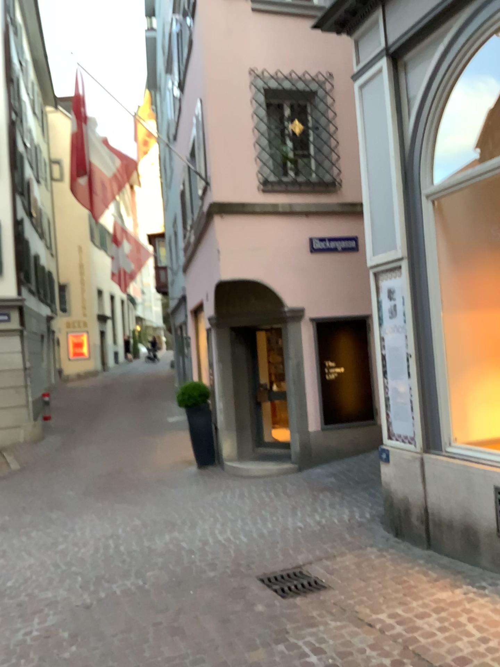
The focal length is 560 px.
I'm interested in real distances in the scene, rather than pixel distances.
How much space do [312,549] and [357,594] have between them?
977mm

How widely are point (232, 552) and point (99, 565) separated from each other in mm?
1149

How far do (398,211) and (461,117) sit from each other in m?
0.86

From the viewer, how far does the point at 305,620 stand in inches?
136

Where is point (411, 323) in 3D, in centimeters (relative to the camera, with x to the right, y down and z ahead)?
(135, -3, 462)

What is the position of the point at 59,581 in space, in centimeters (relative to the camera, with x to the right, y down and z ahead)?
(-155, 209, 457)

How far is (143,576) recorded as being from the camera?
14.7 feet

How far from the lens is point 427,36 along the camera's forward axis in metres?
4.37

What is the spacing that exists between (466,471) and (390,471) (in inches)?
31.2

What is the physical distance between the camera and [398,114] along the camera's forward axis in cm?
488

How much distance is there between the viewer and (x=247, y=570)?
4387 mm

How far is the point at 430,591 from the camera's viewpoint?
3.71 m

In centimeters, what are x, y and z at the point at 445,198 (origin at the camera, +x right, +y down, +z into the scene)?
(163, -106, 462)

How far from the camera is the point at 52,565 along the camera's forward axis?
4.94 metres

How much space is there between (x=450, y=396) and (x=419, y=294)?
0.86 m

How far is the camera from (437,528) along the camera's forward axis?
14.3 ft

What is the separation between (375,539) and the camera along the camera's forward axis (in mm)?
4855
